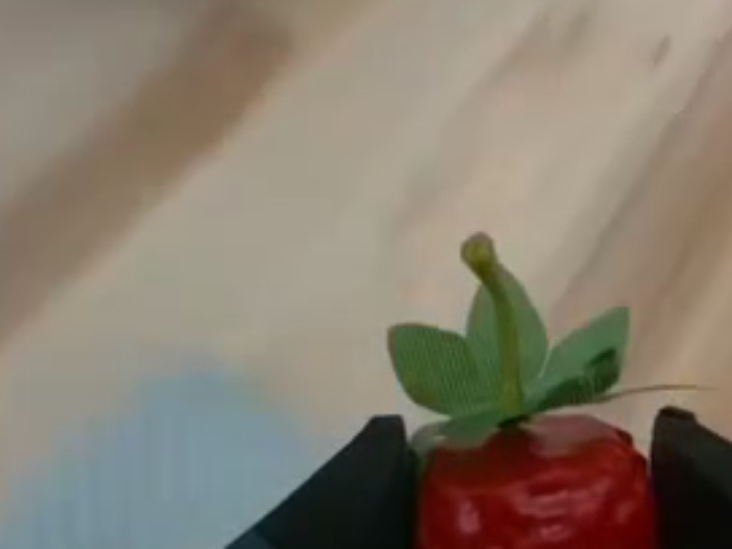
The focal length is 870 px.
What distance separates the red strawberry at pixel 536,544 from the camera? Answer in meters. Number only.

0.088

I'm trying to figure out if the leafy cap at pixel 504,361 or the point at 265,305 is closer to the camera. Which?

leafy cap at pixel 504,361

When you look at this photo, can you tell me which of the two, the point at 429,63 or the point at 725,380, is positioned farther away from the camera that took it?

point at 429,63

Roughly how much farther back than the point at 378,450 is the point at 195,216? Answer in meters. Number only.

0.128

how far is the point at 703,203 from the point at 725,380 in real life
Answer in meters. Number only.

0.055

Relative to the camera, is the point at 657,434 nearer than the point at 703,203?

Yes.

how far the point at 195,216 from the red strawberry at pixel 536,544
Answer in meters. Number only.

0.153

